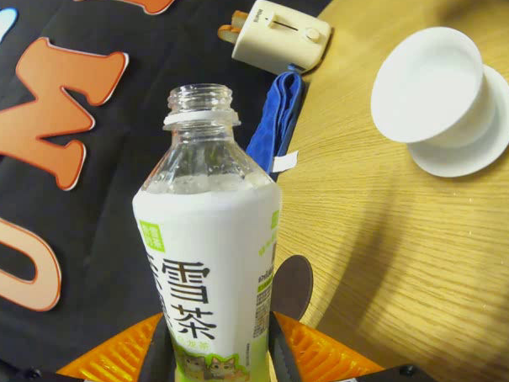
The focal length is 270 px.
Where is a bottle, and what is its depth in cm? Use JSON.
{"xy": [210, 264], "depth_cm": 8.5}
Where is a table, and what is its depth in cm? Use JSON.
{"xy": [437, 264], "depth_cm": 10.2}
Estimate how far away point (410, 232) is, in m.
0.131
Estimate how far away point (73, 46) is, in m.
0.458
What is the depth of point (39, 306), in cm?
52.9
